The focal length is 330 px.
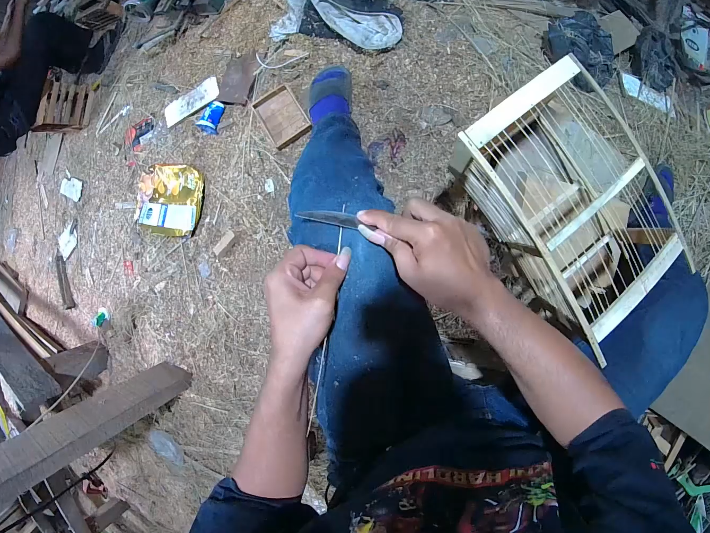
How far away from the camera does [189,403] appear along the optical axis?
905mm

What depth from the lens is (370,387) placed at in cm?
37.1

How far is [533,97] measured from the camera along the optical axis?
1.014 ft

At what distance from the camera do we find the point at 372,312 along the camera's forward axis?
36.7 cm

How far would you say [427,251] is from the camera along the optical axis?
298mm

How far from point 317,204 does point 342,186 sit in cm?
3.6

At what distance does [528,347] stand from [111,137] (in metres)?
1.44

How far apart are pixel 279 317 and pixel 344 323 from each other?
0.08m

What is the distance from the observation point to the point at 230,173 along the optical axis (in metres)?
0.87

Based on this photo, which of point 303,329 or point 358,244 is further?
point 358,244

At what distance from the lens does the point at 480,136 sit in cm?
33.1

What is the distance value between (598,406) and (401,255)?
0.27 m

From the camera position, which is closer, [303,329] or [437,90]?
[303,329]

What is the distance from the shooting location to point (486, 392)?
1.535ft

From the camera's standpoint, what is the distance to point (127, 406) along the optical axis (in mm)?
649

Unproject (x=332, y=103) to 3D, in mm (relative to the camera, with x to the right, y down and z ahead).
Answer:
(-52, -402, 734)

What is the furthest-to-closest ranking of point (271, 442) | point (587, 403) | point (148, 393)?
point (148, 393) → point (271, 442) → point (587, 403)

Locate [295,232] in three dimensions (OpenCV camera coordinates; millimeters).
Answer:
(-74, -43, 404)

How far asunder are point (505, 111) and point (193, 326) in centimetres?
96.6

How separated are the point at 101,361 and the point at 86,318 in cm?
23.1

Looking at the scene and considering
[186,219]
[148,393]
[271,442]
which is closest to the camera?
[271,442]

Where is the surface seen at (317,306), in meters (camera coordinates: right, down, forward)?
(-0.036, 0.039, 0.317)

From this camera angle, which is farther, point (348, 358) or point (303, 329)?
point (348, 358)
